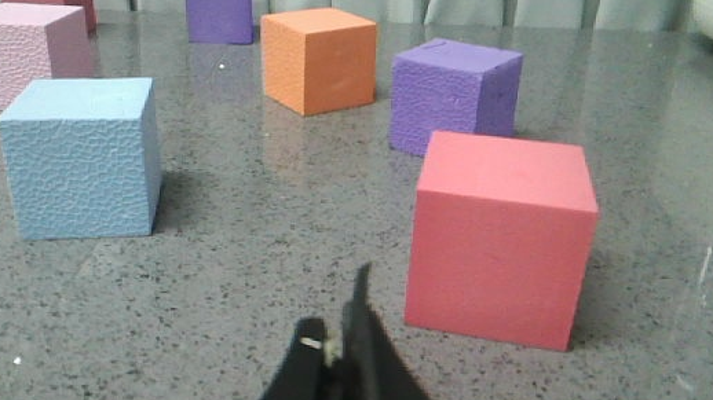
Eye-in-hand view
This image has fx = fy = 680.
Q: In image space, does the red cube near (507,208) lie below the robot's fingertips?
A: no
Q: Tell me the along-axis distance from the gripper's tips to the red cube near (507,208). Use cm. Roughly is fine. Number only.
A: 12
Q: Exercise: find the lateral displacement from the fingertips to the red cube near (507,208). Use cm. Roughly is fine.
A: 6 to the right
